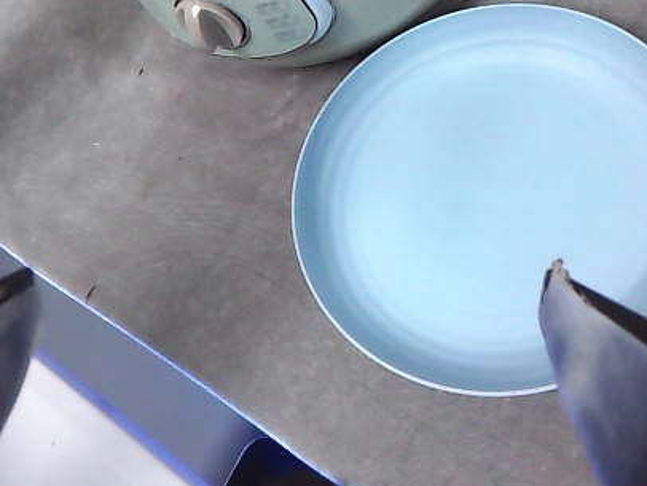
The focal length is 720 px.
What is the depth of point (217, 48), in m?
0.402
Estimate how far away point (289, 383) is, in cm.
37.6
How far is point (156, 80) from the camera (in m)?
0.508
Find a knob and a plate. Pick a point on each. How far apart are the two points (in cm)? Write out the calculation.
Knob: pixel (211, 27), depth ≈ 38.2 cm
Plate: pixel (509, 139), depth ≈ 37.4 cm
Difference across the image ≈ 16.7 cm
Depth difference = 38.2 − 37.4 = 0.8 cm
Distance = √(difference across the image² + depth difference²) = √(16.7² + 0.8²) = 16.7 cm
